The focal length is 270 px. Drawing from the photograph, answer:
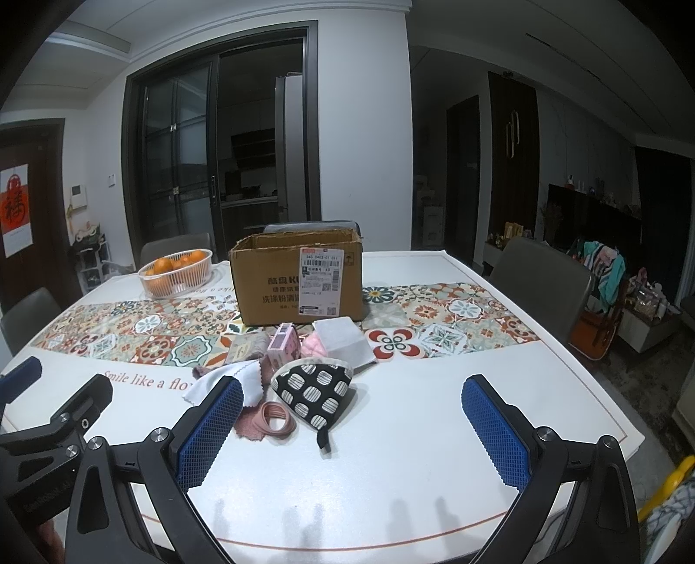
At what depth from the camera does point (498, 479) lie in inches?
7.96

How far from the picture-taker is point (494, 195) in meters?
2.31

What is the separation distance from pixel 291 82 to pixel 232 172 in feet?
7.71

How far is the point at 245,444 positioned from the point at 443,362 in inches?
11.82

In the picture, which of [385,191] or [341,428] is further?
[385,191]

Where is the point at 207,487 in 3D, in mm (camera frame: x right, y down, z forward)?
(-151, 197, 198)

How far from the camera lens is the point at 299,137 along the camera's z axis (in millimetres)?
1512

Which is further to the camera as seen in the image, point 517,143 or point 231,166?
point 231,166

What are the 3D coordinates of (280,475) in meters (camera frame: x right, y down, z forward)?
(-0.072, 0.182, 0.225)

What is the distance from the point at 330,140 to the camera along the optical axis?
4.665 feet

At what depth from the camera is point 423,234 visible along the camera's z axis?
3672mm

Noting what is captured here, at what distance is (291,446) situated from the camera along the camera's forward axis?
0.26m

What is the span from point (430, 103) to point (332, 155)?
263.8cm

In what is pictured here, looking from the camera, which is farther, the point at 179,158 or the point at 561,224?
the point at 561,224

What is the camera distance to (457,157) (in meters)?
3.00

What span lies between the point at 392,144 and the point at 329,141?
0.39 m

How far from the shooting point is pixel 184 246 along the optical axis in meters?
0.89
